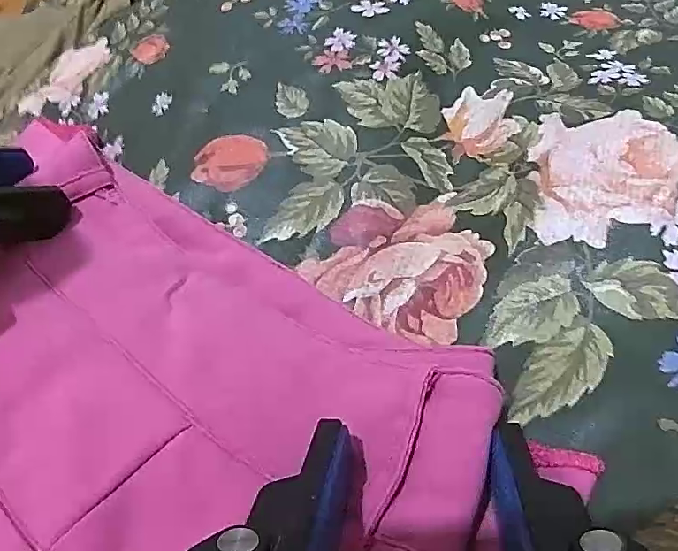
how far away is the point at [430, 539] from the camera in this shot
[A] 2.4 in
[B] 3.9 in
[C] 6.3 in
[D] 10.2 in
[B]

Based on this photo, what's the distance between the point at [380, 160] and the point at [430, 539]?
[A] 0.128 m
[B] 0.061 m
[A]

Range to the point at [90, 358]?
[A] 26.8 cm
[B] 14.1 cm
[B]

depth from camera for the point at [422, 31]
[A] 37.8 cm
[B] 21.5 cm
[B]

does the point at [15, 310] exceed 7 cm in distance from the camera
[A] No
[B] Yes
[B]

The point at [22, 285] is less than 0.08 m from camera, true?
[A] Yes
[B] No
[B]

